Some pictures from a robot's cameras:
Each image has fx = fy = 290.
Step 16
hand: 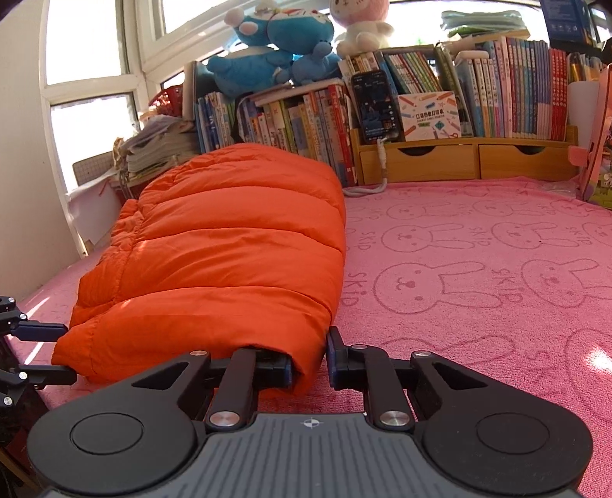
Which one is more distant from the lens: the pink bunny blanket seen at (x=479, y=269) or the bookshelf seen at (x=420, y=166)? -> The bookshelf
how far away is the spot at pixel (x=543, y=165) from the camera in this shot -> About 16.1 in
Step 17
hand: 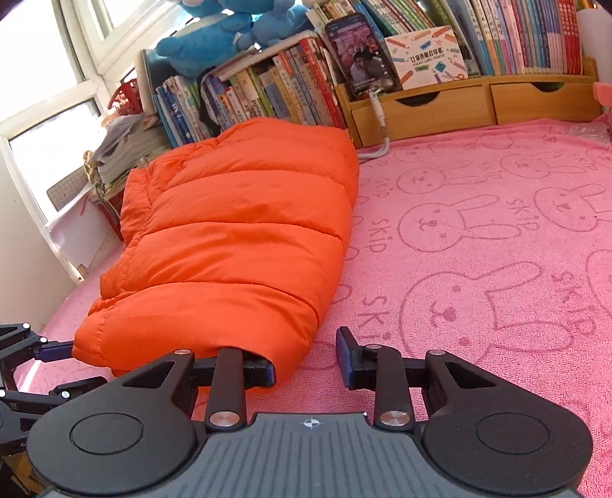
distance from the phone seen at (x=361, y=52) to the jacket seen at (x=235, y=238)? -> About 16.8 in
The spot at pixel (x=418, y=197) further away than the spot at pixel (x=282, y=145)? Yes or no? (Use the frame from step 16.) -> No
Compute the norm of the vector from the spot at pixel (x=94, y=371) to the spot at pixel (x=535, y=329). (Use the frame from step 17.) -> About 15.6 in
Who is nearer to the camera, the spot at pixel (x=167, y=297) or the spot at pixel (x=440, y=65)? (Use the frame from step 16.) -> The spot at pixel (x=167, y=297)
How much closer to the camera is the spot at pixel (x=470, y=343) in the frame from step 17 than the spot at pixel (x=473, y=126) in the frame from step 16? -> 14.1 in
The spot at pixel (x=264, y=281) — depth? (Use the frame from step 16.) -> About 5.4 in
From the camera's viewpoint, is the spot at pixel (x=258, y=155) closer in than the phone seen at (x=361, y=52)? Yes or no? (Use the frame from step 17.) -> Yes
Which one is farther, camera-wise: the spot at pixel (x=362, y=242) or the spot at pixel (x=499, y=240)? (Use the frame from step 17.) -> The spot at pixel (x=362, y=242)
